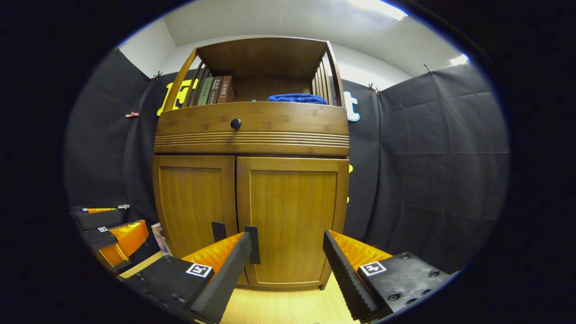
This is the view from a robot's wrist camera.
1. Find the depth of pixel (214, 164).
approx. 331 mm
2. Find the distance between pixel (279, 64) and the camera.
approx. 605 mm
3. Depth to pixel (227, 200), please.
approx. 332 mm
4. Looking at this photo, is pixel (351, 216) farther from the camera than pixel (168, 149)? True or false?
true
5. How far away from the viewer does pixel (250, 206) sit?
approx. 335 mm
